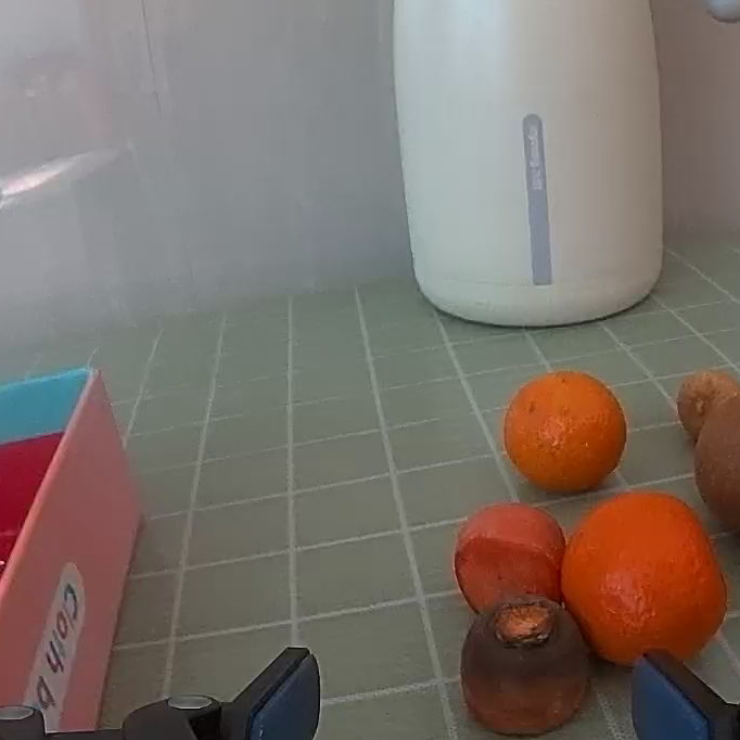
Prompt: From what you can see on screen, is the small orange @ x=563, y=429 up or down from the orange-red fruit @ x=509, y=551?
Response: up

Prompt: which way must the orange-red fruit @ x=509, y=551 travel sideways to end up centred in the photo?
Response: left

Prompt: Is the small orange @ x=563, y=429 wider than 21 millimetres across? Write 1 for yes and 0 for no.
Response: 1

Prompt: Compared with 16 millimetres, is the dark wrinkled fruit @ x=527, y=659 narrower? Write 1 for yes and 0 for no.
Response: 0

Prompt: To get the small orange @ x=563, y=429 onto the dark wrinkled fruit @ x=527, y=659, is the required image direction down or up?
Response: down

